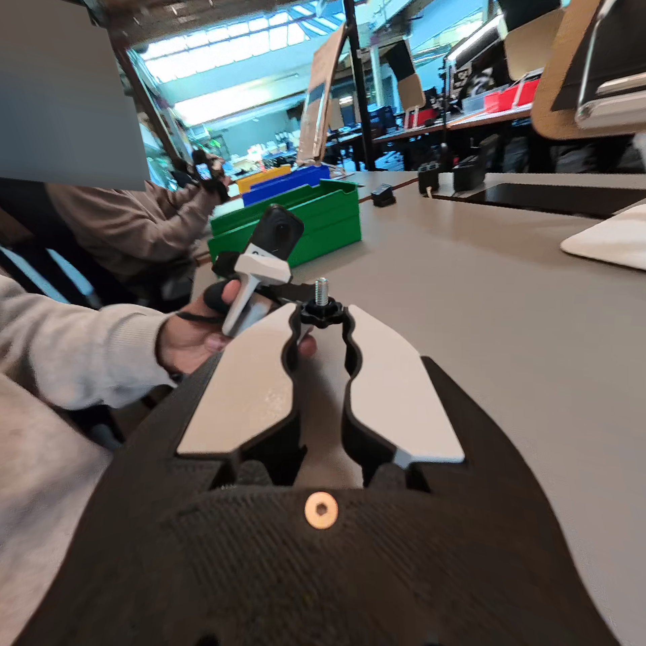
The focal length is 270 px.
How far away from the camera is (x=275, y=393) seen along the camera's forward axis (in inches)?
3.13

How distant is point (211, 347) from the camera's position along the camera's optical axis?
0.238m

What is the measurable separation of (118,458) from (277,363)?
4.6cm

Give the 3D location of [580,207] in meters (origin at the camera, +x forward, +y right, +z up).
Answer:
(0.399, 0.379, 0.171)

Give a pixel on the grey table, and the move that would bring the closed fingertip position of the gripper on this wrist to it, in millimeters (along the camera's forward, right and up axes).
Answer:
(472, 279), offset (182, 181, 46)

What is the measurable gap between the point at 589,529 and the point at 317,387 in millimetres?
189

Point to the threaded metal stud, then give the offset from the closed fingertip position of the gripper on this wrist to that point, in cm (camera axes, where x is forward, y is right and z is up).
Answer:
(321, 288), offset (-1.7, 0.0, 0.9)

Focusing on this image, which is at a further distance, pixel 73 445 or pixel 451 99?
pixel 451 99

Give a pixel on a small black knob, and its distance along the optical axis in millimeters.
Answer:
[316,314], 132 millimeters

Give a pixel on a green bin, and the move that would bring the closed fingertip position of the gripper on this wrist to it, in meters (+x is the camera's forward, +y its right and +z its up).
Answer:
[325, 223], offset (0.348, 0.005, 0.173)

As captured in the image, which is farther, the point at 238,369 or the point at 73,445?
the point at 73,445

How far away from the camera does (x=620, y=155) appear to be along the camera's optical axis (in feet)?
4.929

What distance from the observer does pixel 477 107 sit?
2.086 meters

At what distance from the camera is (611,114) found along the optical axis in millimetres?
225

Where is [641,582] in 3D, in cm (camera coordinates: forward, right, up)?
(11.5, 13.6, -11.0)

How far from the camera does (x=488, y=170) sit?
218.5 cm

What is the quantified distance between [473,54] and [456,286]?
221.0 centimetres

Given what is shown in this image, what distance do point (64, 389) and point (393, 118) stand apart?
6185mm

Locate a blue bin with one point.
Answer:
(290, 183)

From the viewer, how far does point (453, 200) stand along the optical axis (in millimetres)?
600

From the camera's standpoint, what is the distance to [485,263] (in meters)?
0.348

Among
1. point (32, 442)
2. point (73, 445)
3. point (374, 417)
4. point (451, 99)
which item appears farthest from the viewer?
point (451, 99)
